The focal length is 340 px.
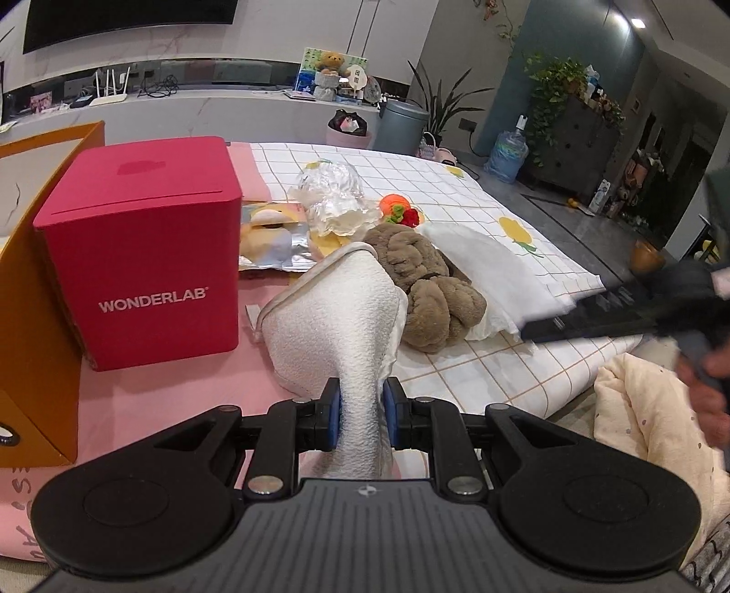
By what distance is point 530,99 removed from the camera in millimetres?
2136

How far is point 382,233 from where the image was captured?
29.5cm

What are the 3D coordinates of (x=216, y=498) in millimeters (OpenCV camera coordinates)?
(-29, 37, 53)

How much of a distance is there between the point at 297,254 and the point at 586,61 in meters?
3.38

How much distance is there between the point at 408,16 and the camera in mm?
1464

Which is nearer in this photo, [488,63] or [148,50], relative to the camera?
[148,50]

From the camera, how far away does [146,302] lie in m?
0.16

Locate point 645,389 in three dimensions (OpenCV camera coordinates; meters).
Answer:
(0.274, 0.084, 0.244)

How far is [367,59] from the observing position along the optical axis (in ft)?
5.29

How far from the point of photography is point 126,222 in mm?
126

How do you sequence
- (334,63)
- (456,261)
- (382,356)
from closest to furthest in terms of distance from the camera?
(382,356) < (456,261) < (334,63)

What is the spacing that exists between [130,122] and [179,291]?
1.60 m

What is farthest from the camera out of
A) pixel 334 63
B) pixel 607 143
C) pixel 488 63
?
pixel 607 143

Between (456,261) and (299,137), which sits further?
(299,137)

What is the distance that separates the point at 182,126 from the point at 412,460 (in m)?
1.68

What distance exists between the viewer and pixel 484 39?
1.70 meters

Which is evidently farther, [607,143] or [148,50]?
[607,143]

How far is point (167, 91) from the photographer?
1.23 metres

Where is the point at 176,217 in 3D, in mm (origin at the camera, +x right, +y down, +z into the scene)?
(-90, -41, 140)

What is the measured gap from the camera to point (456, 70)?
1.84 m

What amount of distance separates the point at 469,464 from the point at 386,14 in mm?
2167

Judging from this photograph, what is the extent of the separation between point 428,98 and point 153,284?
87.61 inches

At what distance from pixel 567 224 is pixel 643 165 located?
9.737ft
